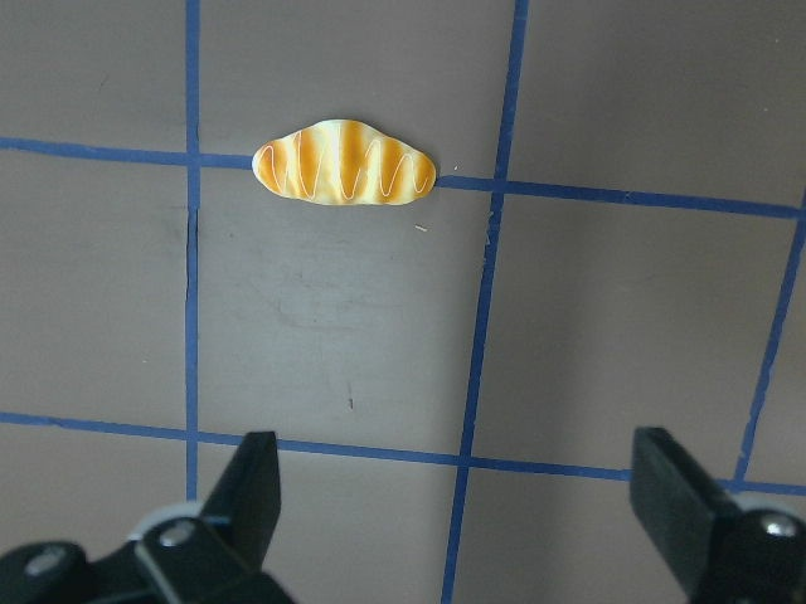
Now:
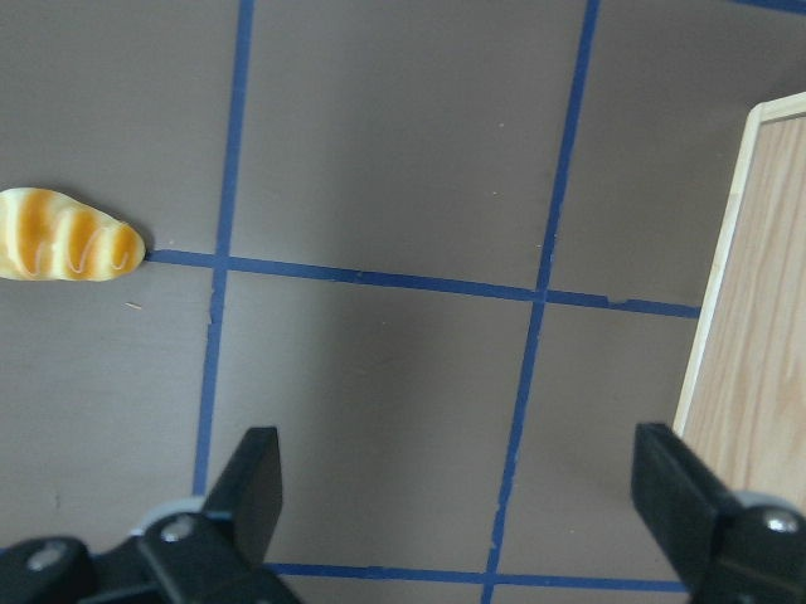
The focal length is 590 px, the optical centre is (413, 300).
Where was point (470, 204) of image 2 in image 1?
[740, 122]
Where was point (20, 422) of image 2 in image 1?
[320, 333]
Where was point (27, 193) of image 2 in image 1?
[341, 124]
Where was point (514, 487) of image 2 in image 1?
[765, 401]
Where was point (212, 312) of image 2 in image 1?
[489, 233]
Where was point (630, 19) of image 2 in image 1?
out of view
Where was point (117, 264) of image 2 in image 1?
[419, 188]
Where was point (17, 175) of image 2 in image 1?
[327, 108]
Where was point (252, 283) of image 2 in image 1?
[526, 205]
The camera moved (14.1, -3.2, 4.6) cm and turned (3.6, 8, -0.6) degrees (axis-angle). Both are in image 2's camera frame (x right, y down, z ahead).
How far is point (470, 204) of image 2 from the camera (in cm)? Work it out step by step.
Same point in image 1: (740, 122)
Lens distortion: small
Without the rotation = (740, 122) rotated by (-3.6, -8, 0.6) degrees = (637, 174)
Parallax in x = 637 - 470 = 167 px
Pixels from centre = 637 - 413 = 224 px
Depth = (focal length * move right - pixels from centre * move ahead) / parallax = (590 * 14.1 - 224 * 4.6) / 167 = (8319 - 1030.4) / 167 = 7288.6 / 167 = 43.6 cm
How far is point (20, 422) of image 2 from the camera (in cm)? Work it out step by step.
Same point in image 1: (320, 333)
Lens distortion: small
Without the rotation = (320, 333) rotated by (-3.6, -8, 0.6) degrees = (232, 371)
Parallax in x = 232 - 20 = 212 px
Pixels from centre = 232 - 413 = -181 px
Depth = (focal length * move right - pixels from centre * move ahead) / parallax = (590 * 14.1 - (-181) * 4.6) / 212 = (8319 - (-832.6)) / 212 = 9151.6 / 212 = 43.2 cm
